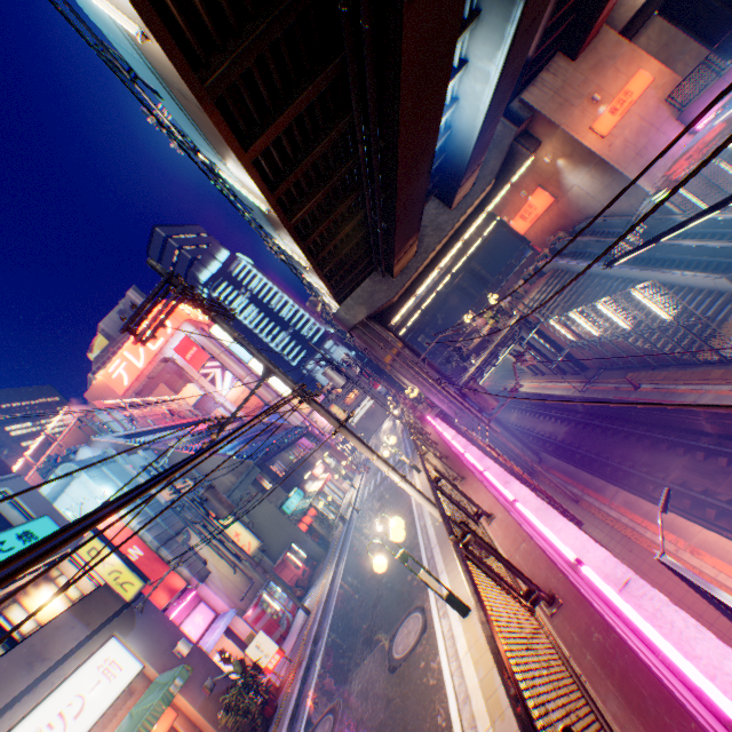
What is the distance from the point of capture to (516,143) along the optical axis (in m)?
23.7

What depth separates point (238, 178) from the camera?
31.3 ft

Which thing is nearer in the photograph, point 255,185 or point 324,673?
point 255,185

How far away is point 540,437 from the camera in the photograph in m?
26.4

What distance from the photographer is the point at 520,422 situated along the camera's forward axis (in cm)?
3247

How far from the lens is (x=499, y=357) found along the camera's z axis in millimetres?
27812

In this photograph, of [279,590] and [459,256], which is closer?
[279,590]

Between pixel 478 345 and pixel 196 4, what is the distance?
28149mm

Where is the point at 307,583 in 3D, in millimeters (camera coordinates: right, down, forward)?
(-3256, 12046, 20234)

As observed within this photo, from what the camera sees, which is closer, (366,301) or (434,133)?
(434,133)

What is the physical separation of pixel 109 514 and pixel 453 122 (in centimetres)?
1886

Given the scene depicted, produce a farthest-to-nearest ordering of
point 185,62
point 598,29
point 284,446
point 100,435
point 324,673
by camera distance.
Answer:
1. point 284,446
2. point 100,435
3. point 598,29
4. point 324,673
5. point 185,62

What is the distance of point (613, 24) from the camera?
2219 centimetres

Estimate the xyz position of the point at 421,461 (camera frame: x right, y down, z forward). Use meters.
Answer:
(1.23, 2.12, 8.11)

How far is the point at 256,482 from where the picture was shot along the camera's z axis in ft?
82.1

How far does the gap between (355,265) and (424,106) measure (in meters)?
10.8

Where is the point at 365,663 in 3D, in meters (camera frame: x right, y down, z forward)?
(-0.01, 7.57, 9.30)

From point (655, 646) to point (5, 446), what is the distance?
83.5 metres

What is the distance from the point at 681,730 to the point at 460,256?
3852 centimetres

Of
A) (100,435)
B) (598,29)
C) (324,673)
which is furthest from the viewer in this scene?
(100,435)

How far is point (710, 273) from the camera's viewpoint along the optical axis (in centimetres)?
1764

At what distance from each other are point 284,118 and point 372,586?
14.0 meters

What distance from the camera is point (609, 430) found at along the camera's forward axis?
2045 centimetres
